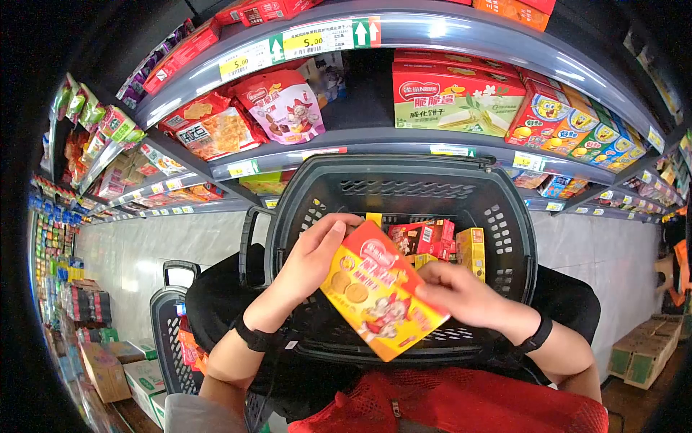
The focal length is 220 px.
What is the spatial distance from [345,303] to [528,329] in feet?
0.728

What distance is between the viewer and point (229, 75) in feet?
0.596

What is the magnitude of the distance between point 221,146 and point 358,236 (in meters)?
0.424

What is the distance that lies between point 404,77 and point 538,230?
2.694ft

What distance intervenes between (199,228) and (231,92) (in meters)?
0.933

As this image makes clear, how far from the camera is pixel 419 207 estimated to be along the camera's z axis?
0.607m

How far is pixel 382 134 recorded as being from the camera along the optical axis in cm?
40.5

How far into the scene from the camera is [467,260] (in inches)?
19.62

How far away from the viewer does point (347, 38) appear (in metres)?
0.159

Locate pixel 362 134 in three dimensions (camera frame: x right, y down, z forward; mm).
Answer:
(-9, -193, 410)

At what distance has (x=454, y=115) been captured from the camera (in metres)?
0.339

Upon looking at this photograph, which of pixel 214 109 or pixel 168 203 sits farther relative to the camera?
pixel 168 203

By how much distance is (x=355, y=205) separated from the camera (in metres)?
0.611

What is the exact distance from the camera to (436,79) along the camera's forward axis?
0.271 m

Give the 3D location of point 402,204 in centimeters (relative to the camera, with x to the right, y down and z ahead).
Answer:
(9.7, -7.5, 59.9)

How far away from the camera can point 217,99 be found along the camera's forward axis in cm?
26.8

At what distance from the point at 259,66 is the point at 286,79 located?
13.5 centimetres

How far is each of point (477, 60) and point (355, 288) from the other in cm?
41.8

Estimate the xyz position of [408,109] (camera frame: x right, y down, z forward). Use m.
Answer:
(0.073, -0.217, 0.346)
